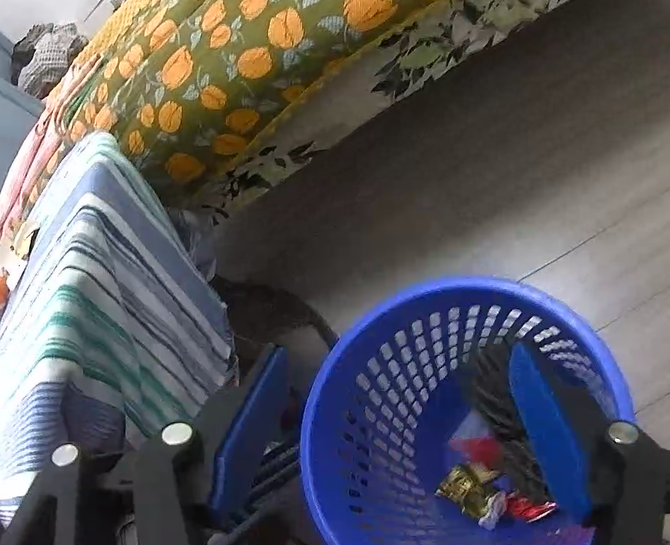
As for point column 220, row 135 and the striped-cloth table seen at column 117, row 317, the farther away is point column 220, row 135.
The camera sees point column 526, row 151 at a depth of 571 mm.
The actual distance between point column 662, row 293 and the striped-cloth table seen at column 117, row 317 is close to 567 mm.
From the lens, point column 662, row 293 is about 384 mm away.
For point column 461, row 110 versus point column 261, row 81, closer to the camera is point column 261, row 81.
Between point column 239, row 392 and point column 51, row 317, the object deeper in the scene is point column 51, row 317.
